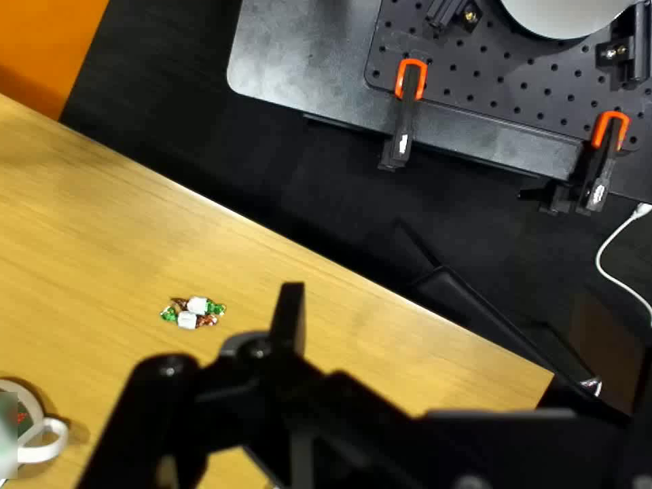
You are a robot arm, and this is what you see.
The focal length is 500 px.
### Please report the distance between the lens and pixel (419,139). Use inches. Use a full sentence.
The distance between the lens and pixel (419,139) is 22.8 inches.

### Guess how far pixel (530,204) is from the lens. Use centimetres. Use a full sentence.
Relative to the camera, pixel (530,204) sits at a depth of 144.8 centimetres.

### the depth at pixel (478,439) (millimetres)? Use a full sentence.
In this image, the depth of pixel (478,439) is roughly 88 millimetres.

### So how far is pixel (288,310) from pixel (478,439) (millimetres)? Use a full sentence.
A straight line from pixel (288,310) to pixel (478,439) would be 63 millimetres long.

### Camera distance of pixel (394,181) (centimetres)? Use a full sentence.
In this image, the depth of pixel (394,181) is roughly 145.6 centimetres.

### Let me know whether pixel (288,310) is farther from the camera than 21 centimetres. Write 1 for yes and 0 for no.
0

